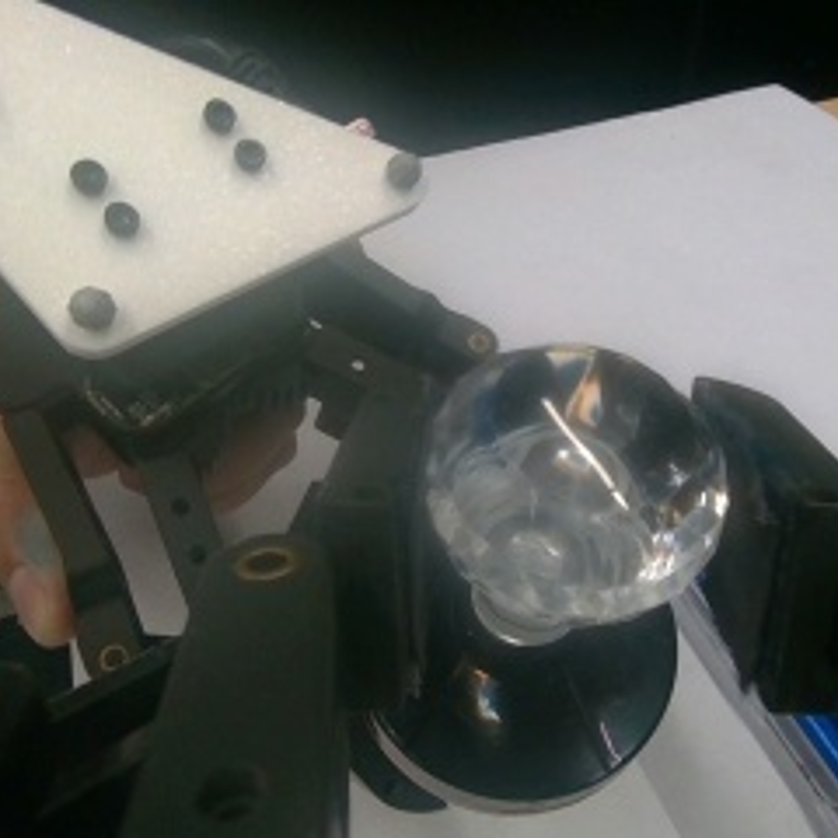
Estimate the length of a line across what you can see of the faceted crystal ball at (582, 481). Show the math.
Actual span: about 3.2 cm
Edges: (435, 522), (715, 445)
Apparent span = sqrt((715 - 435)^2 + (522 - 445)^2) = 290 px
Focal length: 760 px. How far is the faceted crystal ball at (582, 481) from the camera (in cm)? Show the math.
Distance = focal length * actual span / apparent span = 760 * 3.2 / 290 = 8.4 cm
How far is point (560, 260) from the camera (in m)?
0.393
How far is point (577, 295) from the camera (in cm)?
37.3
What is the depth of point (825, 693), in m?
0.080
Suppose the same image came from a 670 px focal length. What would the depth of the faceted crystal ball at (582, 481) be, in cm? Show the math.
Distance = focal length * actual span / apparent span = 670 * 3.2 / 290 = 7.4 cm
